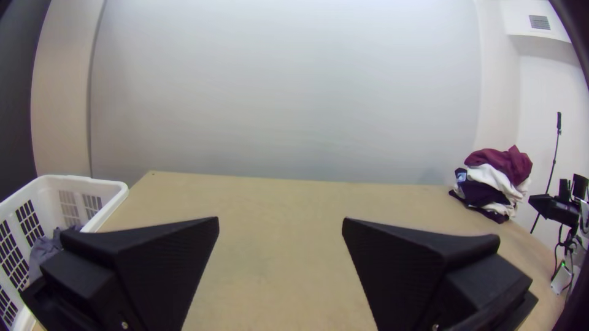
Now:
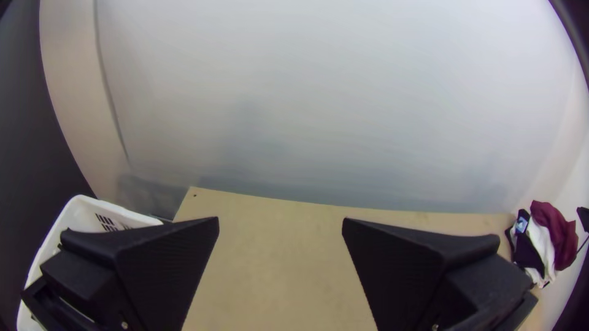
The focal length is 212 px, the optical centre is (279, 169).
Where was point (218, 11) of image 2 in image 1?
[187, 30]
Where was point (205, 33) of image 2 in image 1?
[176, 44]
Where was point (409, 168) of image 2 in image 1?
[334, 149]
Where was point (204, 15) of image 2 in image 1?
[177, 31]
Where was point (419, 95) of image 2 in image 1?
[329, 84]
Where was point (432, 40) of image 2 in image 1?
[333, 44]
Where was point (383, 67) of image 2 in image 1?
[297, 65]
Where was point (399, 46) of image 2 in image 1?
[308, 50]
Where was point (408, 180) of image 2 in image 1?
[336, 161]
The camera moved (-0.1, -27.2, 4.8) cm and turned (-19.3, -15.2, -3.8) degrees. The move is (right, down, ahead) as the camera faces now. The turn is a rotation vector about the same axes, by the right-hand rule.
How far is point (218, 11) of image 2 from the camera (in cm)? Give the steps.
Match in image 1: (187, 30)
Lens distortion: too large to triangulate
Depth ≈ 34.5 cm
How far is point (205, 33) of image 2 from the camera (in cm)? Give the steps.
Match in image 1: (176, 44)
Lens distortion: too large to triangulate
Depth ≈ 37.8 cm
